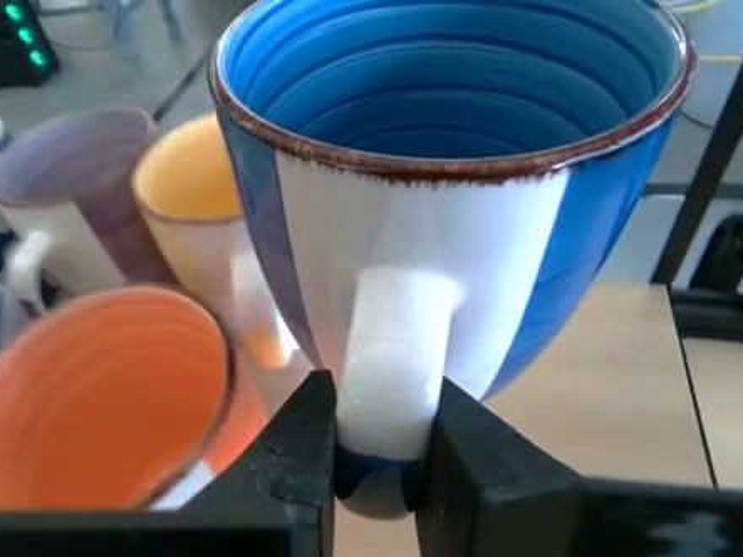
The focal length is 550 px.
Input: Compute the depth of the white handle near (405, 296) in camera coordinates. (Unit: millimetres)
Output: 90
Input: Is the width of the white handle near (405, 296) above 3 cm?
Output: No
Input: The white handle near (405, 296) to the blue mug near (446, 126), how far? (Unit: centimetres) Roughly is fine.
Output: 8
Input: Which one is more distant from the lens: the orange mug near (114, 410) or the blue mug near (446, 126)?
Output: orange mug
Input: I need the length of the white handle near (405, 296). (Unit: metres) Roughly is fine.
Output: 0.03
